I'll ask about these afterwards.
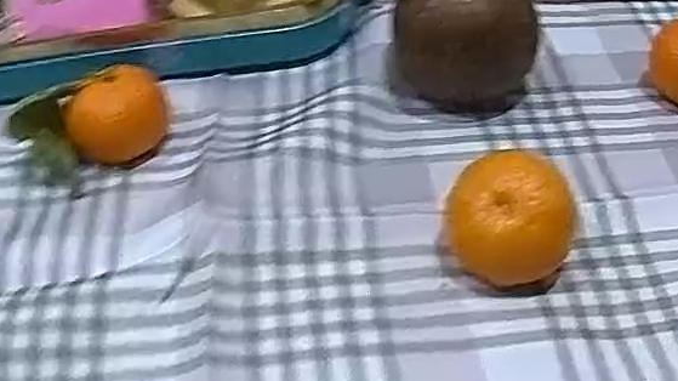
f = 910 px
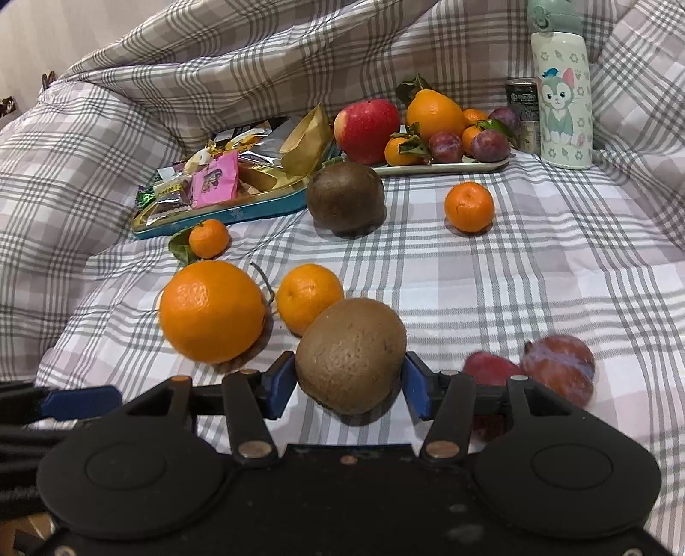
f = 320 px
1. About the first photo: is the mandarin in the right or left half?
right
